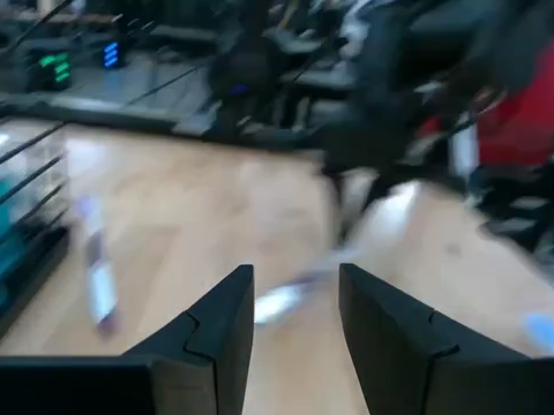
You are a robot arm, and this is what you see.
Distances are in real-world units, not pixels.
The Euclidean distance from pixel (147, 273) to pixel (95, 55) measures 5293 mm.
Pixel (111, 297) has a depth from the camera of 261 mm.
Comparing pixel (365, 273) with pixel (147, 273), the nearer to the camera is pixel (365, 273).
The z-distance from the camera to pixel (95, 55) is 4663 mm.
